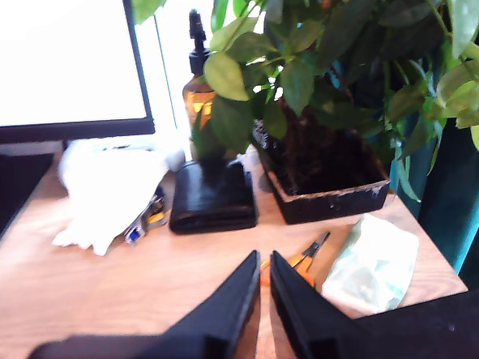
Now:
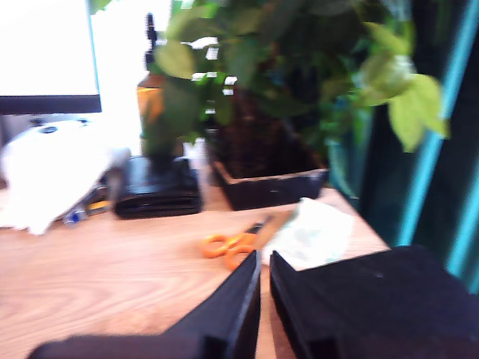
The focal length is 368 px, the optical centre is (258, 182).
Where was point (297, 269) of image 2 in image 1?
[358, 311]
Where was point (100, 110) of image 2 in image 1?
[152, 132]
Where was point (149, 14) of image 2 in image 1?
[194, 12]
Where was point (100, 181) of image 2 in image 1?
[157, 193]
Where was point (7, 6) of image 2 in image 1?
[50, 36]
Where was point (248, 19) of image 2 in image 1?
[306, 32]
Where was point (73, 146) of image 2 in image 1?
[128, 162]
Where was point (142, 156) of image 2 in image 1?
[194, 163]
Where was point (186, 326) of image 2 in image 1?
on the gripper
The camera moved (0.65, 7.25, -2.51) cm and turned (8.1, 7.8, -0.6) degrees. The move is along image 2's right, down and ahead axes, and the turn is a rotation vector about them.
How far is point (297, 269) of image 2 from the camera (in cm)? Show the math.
Match in image 1: (358, 311)
Lens distortion: small
With the camera's turn undone = (358, 311) rotated by (-8.1, -7.8, 0.6) degrees = (309, 369)
Parallax in y = 369 − 269 = 100 px
Pixels from centre = 369 − 182 = 187 px
Depth = (focal length × move down − pixels from centre × move ahead) / parallax = (368 × 7.25 − 187 × (-2.51)) / 100 = (2668 − (-469.37)) / 100 = 3137.37 / 100 = 31.4 cm
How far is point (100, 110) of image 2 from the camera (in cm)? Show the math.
Match in image 1: (152, 132)
Lens distortion: small
With the camera's turn undone = (152, 132) rotated by (-8.1, -7.8, 0.6) degrees = (97, 182)
Parallax in y = 182 − 110 = 72 px
Pixels from centre = 182 − 182 = 0 px
Depth = (focal length × move down − pixels from centre × move ahead) / parallax = (368 × 7.25 − 0 × (-2.51)) / 72 = (2668 − 0) / 72 = 2668 / 72 = 37.1 cm
